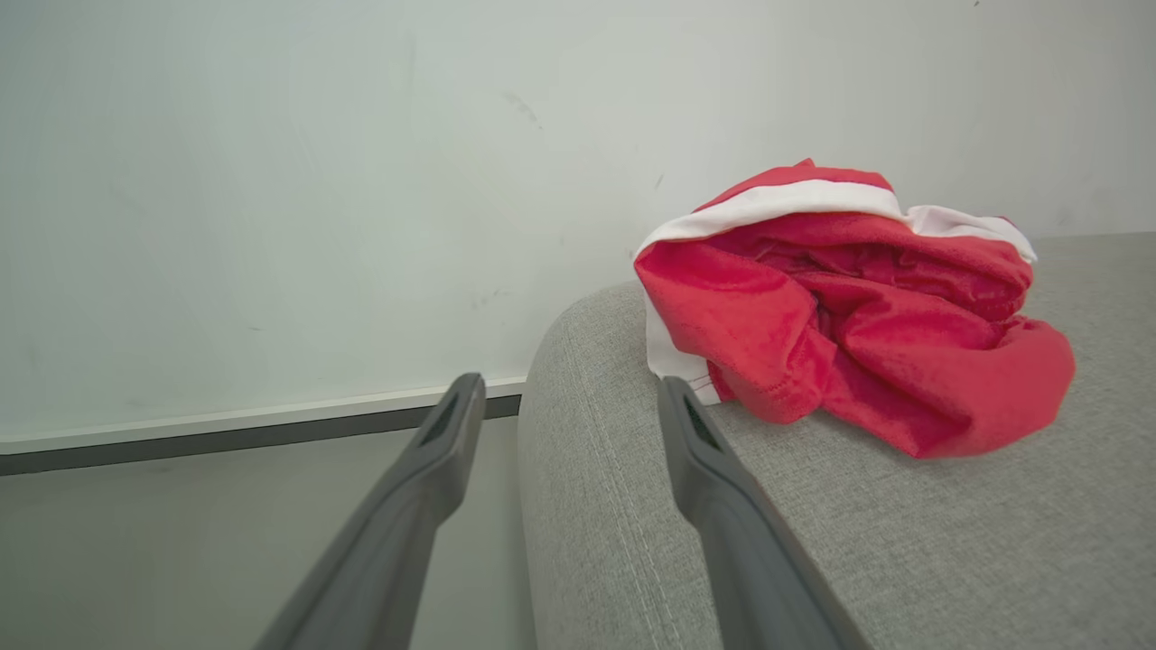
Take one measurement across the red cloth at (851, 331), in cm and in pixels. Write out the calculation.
Physical size ~ 8.3 cm
Opposite edges: (834, 414), (876, 215)
Apparent size = sqrt((876 - 834)**2 + (414 - 215)**2) = 203 px
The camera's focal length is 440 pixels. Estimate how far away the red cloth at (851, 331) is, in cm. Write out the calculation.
Depth = focal length * physical size / apparent size = 440 * 8.3 / 203 = 18.0 cm
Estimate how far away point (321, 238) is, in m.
0.495
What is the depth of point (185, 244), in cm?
46.8
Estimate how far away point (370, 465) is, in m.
0.606
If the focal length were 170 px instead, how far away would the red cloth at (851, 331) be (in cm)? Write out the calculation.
Depth = focal length * physical size / apparent size = 170 * 8.3 / 203 = 7.0 cm
